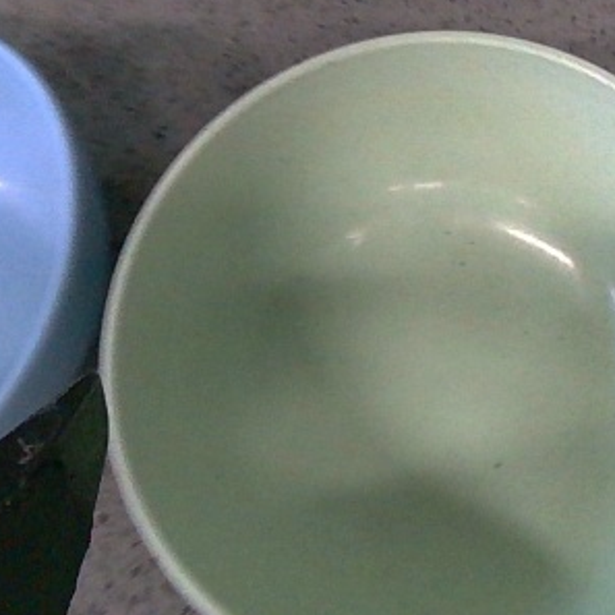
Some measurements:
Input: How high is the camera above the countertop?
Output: It's 212 mm up.
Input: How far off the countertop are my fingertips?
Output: I'd estimate 110 mm.
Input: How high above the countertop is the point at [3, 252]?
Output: Its height is 0 mm.
